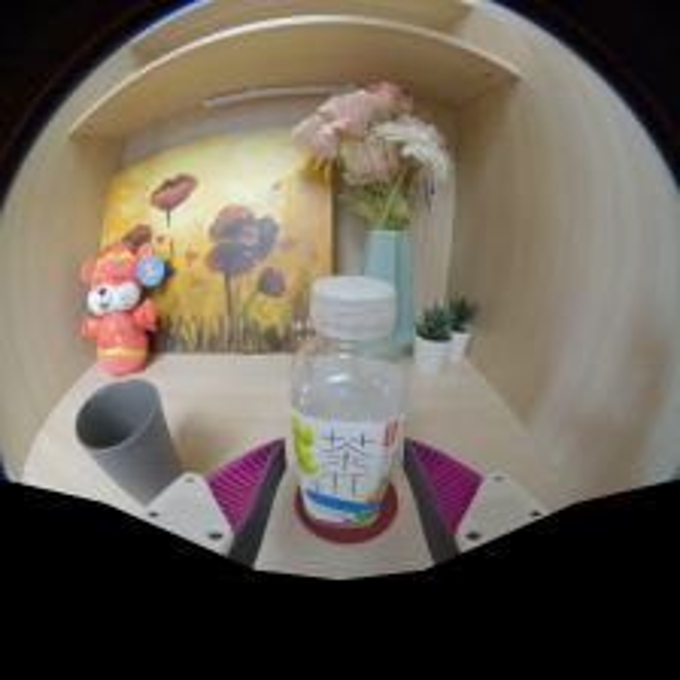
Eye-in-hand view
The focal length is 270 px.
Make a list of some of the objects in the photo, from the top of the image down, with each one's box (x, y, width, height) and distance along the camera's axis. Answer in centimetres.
- pink flower bouquet: [291, 82, 158, 149]; 25.6 cm
- yellow flower painting: [100, 128, 234, 224]; 37.5 cm
- light blue vase: [361, 228, 52, 121]; 33.8 cm
- clear plastic bottle: [291, 276, 119, 252]; 11.6 cm
- small potted succulent: [449, 294, 31, 67]; 39.6 cm
- small potted succulent: [413, 304, 39, 69]; 37.7 cm
- red round coaster: [294, 483, 104, 60]; 18.6 cm

